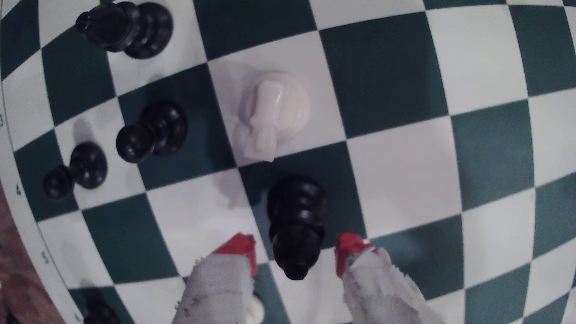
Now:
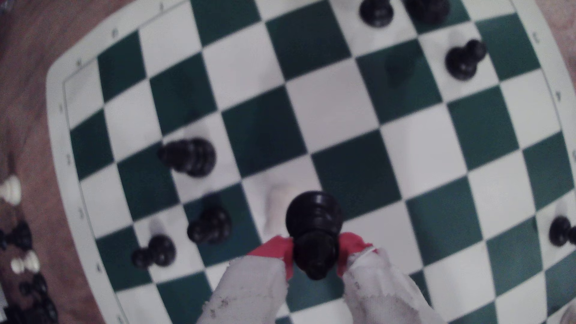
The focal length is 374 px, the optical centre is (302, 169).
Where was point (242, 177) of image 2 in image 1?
[209, 58]
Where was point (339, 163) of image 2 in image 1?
[363, 47]
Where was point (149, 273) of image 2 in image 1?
[74, 197]
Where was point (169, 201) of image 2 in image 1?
[101, 95]
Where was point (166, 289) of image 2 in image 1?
[95, 217]
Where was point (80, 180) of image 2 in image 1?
[3, 77]
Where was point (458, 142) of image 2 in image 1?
[522, 53]
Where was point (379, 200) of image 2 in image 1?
[416, 110]
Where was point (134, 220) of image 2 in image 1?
[56, 123]
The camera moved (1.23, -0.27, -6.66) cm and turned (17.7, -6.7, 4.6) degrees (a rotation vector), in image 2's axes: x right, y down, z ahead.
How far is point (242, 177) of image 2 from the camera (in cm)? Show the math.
In image 1: (209, 58)
Lens distortion: too large to triangulate
Depth by eye ≈ 18.4 cm
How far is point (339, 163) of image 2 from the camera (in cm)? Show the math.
In image 1: (363, 47)
Lens distortion: too large to triangulate
Depth by eye ≈ 17.8 cm
